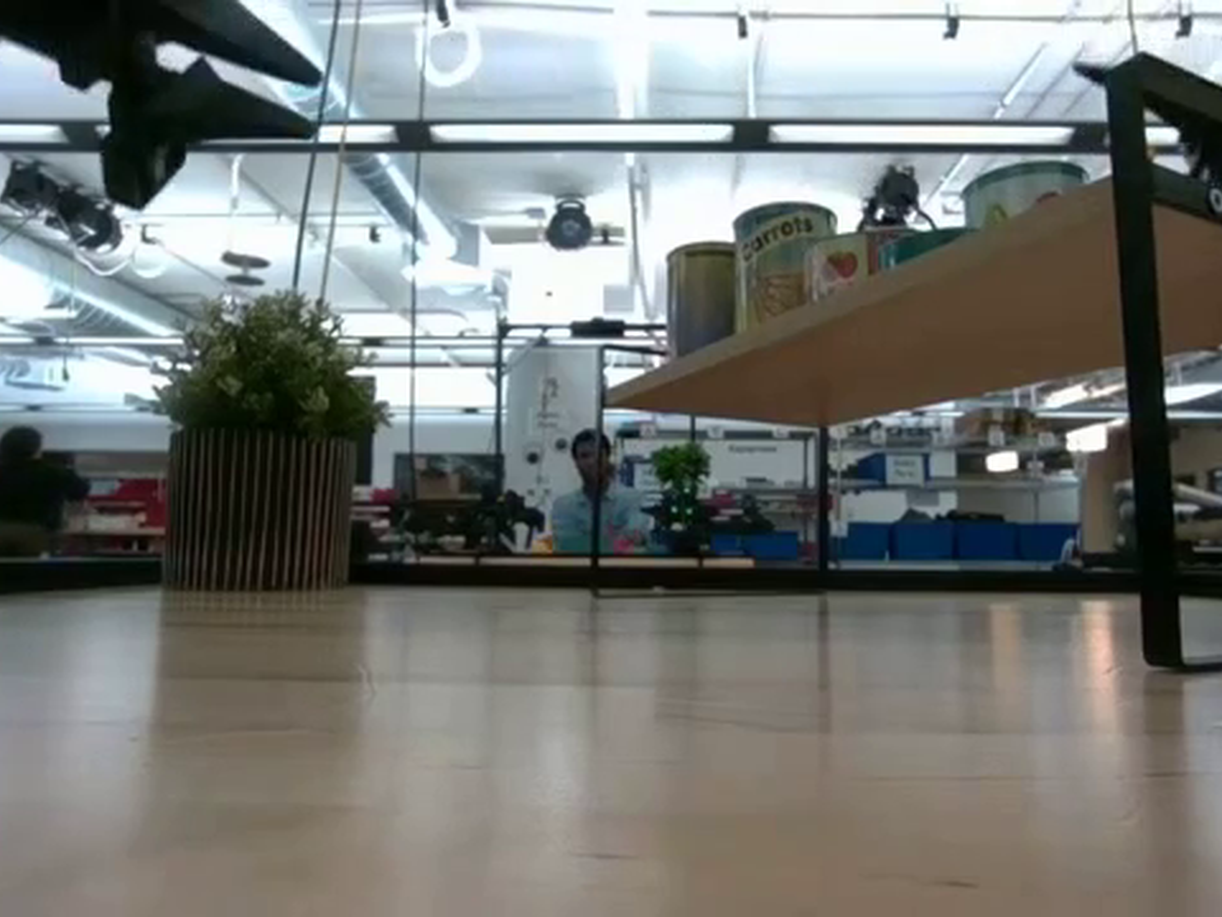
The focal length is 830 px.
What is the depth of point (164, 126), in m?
0.401
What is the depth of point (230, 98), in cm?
41.6
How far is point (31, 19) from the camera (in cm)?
36.7
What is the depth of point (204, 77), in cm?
42.0
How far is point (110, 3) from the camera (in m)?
0.368
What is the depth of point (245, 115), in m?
0.411
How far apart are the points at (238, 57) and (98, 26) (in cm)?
7.4
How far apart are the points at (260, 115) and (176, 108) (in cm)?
3.7
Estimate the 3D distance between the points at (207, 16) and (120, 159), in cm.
9.6
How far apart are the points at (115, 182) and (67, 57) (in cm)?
6.3
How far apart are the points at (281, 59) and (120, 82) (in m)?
0.084
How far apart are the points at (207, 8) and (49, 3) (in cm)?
6.3
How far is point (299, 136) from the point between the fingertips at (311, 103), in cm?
1.8
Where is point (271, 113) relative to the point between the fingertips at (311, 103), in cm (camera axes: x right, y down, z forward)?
-2.3, 0.2, 0.7
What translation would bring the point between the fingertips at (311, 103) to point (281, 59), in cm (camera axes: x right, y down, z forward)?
-0.4, -1.0, -2.5
